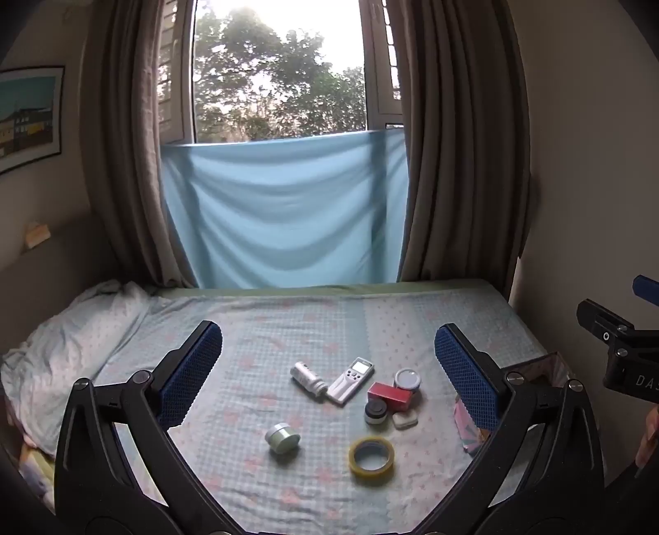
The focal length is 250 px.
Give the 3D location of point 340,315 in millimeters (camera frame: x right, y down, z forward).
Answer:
(36, 221, 872)

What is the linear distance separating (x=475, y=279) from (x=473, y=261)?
0.277 feet

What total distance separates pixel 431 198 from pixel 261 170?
2.397ft

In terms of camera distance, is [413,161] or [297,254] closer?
[413,161]

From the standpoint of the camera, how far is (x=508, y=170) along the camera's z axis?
81.4 centimetres

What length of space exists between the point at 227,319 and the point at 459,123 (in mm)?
1148

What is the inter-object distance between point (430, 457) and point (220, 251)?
1244 millimetres

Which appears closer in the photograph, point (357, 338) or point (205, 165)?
point (357, 338)

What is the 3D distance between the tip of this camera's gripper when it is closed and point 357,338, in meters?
0.69

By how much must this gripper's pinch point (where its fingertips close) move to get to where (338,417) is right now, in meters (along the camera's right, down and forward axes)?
(0.020, 0.363, 0.385)

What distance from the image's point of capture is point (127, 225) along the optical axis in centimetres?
96.3

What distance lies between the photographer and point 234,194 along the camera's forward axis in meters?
1.11

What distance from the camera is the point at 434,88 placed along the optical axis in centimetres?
72.8

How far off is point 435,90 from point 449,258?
698 mm

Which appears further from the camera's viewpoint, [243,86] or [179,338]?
[243,86]

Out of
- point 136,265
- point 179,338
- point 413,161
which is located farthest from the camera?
point 136,265

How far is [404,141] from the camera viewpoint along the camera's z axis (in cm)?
102.1

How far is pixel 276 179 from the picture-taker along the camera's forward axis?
1.09 meters

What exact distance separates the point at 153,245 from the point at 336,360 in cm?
97.0

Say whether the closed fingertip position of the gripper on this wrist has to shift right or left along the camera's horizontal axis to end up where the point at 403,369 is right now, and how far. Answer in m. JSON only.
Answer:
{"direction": "right", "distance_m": 0.188}

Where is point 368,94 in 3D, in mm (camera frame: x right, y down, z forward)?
(167, -688, 953)

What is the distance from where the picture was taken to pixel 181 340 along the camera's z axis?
0.75 m

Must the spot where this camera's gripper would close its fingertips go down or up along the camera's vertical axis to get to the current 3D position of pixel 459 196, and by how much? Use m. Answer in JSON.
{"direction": "up", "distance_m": 0.257}

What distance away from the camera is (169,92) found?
0.90 metres

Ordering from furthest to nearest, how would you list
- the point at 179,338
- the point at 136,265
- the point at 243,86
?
the point at 136,265 → the point at 243,86 → the point at 179,338

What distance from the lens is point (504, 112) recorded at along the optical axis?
0.73 meters

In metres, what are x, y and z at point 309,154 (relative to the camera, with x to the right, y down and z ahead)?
(-0.091, -0.425, 1.046)
